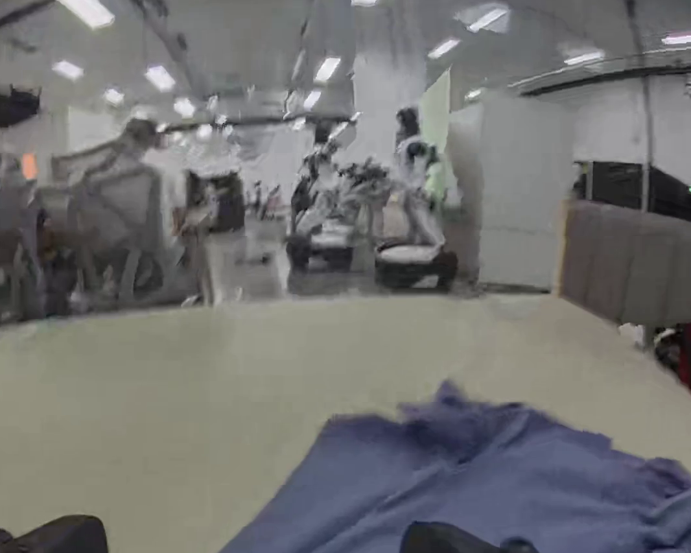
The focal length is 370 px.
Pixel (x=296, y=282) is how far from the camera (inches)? 139.5 inches.
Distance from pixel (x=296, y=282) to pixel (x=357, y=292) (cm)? 67.9 centimetres.
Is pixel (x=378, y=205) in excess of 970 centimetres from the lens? No.
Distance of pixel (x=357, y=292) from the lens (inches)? 125.2 inches.
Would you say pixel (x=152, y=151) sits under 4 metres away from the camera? Yes.
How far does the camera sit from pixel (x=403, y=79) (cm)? 569.3 centimetres.
